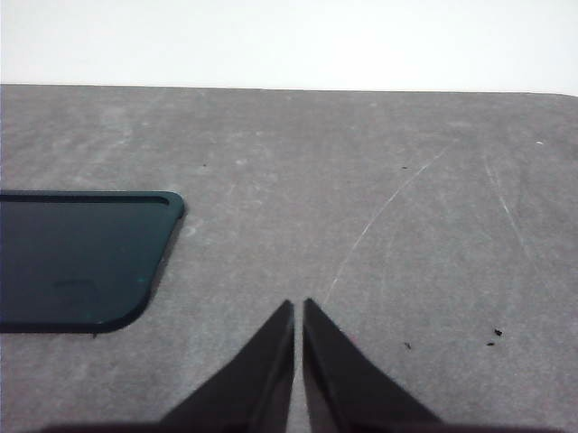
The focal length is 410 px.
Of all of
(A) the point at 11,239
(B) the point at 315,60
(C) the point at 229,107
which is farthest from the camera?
(B) the point at 315,60

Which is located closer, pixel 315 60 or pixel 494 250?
pixel 494 250

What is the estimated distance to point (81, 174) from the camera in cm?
42.4

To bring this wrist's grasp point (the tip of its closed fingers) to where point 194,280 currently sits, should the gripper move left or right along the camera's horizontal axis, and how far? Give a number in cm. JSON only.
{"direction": "left", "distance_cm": 7.5}

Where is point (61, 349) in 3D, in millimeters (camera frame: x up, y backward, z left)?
(-81, -245, 141)

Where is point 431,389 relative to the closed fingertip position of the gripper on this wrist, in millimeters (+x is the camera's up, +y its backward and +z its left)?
(-68, -107, -75)

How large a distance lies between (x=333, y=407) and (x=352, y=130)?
497 millimetres

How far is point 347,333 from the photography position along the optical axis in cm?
26.1

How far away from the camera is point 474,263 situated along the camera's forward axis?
322 mm

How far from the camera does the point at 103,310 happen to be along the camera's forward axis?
26.6cm

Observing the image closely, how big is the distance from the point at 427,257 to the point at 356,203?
0.305ft

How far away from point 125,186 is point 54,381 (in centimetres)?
21.9

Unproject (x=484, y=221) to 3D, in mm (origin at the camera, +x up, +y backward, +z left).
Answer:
(-6, -372, -171)

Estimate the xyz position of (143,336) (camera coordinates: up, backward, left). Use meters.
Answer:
(-0.076, -0.255, 0.095)

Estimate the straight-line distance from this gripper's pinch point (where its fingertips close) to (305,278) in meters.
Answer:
0.181

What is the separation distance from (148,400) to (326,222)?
0.202 meters

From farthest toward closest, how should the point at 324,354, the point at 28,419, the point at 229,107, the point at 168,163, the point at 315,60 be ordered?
the point at 315,60
the point at 229,107
the point at 168,163
the point at 28,419
the point at 324,354

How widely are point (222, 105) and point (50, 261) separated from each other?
0.373 meters

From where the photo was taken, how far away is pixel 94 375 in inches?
9.13

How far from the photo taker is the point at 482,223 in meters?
0.369

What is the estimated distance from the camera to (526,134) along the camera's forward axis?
54.5 cm

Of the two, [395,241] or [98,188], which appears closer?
[395,241]

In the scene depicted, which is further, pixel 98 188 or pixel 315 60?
pixel 315 60

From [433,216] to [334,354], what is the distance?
1.032 feet

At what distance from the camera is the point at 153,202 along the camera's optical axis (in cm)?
37.7

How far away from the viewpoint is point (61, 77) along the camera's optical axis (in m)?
0.665

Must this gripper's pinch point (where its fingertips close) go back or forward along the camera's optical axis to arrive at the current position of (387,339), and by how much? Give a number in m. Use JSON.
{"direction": "forward", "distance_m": 0.135}
